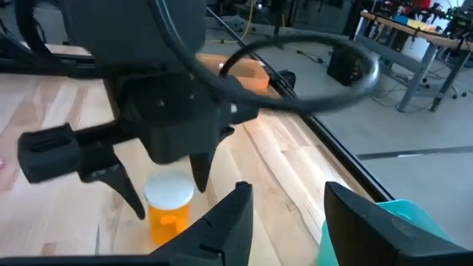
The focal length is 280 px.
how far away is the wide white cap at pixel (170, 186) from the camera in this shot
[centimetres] Its depth is about 26.3 centimetres.
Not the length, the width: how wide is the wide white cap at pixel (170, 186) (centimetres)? Close to 4.5 centimetres.
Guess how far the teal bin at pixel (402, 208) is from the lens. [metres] The teal bin at pixel (402, 208) sits about 0.313 metres away.
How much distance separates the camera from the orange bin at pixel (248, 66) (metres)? Roughly 0.628 metres.
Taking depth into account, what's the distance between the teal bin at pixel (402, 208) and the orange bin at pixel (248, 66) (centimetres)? Roughly 45.3 centimetres in a straight line.
